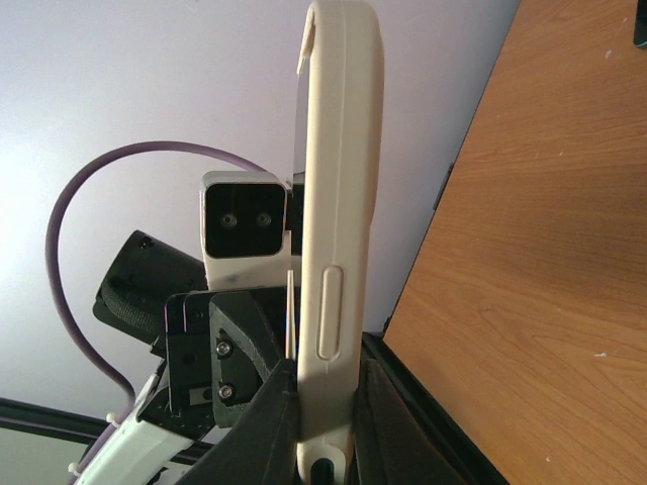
camera to the spot at pixel (x=376, y=378) distance pls
A rough figure will do. Tell me briefly. -> 8 cm from the camera.
Report the point-to-point distance between the spot at pixel (x=106, y=265) and the spot at pixel (x=376, y=378). A rough figure will do. Tell me briefly. -> Roughly 64 cm.
Need the closer of the spot at pixel (x=371, y=104) and the spot at pixel (x=106, y=265) to the camera. Answer in a sentence. -> Pretty sure it's the spot at pixel (x=371, y=104).
Looking at this photo, what's the depth of the spot at pixel (x=525, y=88)? A rough figure will do. Answer in a sentence. -> The depth is 51 cm.
